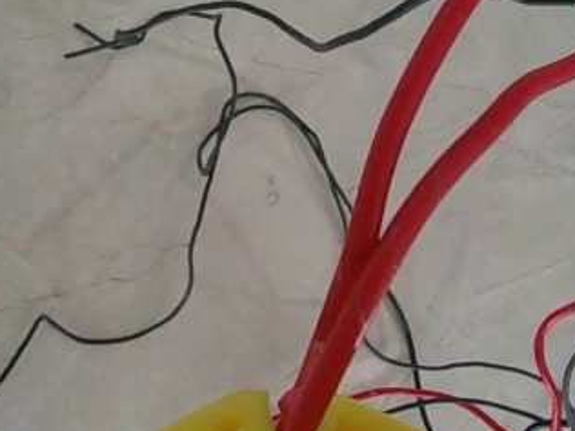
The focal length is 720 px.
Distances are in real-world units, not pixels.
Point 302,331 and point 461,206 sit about 95 mm from each other.
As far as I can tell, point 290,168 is 285 mm from the camera.
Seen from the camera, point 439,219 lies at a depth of 319 mm.
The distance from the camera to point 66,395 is 247 mm.
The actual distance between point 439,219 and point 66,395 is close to 170 mm.
